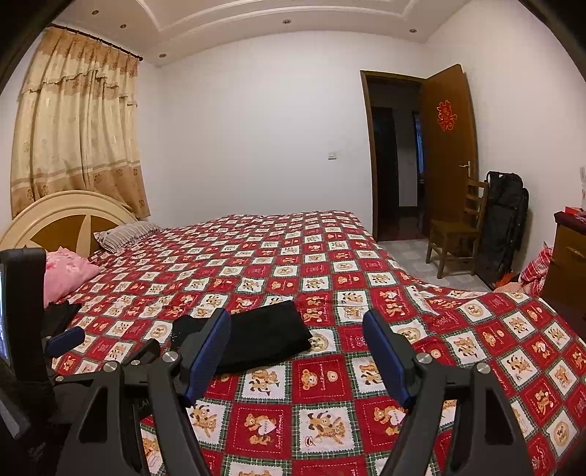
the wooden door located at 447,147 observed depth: 165.5 centimeters
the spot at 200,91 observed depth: 174.2 centimeters
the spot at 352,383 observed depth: 28.9 centimeters
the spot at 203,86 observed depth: 172.6 centimeters
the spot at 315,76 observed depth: 177.8 centimeters
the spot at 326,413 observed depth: 24.8 centimeters
